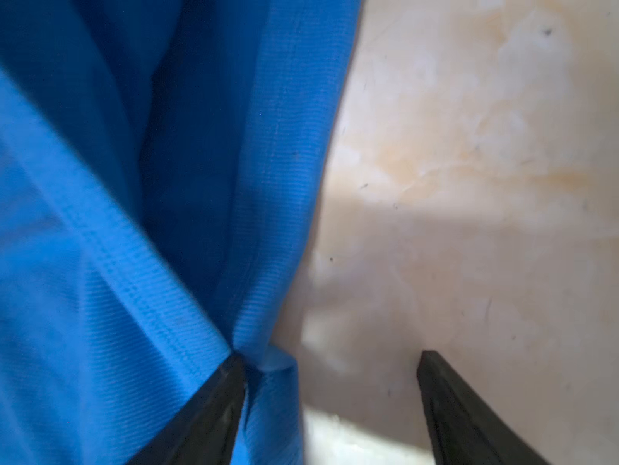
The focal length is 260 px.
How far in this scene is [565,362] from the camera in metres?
0.082

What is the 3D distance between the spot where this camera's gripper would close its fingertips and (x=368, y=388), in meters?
0.020

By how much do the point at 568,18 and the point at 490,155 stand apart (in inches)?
2.00

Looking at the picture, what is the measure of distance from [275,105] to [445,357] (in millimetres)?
113

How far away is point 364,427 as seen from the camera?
0.102m

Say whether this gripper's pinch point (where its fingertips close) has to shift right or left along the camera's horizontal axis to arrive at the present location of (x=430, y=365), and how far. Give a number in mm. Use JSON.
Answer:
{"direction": "right", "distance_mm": 34}

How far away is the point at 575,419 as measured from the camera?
0.267 feet

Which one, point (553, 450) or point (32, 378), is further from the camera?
point (32, 378)

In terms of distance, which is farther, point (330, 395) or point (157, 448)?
point (330, 395)

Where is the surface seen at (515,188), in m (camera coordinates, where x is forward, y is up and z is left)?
(0.087, 0.015, -0.074)

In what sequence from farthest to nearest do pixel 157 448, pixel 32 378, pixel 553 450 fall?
1. pixel 32 378
2. pixel 553 450
3. pixel 157 448

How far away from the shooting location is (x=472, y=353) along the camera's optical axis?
9.1 centimetres

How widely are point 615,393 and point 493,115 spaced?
9.6 centimetres

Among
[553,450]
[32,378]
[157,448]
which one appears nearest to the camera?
[157,448]

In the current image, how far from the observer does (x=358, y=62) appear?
103mm

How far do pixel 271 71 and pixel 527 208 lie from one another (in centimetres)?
10.9

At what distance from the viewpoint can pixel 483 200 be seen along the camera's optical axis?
3.54 inches

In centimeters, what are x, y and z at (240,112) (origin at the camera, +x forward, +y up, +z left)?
(11.3, 4.8, 2.9)

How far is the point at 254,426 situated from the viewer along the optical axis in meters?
0.099

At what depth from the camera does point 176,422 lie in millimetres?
68

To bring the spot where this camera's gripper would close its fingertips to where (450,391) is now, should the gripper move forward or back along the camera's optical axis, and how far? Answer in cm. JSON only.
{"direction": "back", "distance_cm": 2.4}

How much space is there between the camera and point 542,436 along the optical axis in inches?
3.32

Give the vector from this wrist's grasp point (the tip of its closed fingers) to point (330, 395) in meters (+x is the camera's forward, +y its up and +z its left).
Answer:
(0.011, -0.013, -0.002)

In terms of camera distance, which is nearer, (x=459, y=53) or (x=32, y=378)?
(x=459, y=53)

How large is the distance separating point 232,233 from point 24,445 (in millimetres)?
113

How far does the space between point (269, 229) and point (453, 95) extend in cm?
8.6

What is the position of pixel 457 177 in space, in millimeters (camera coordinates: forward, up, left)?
(92, 19, -55)
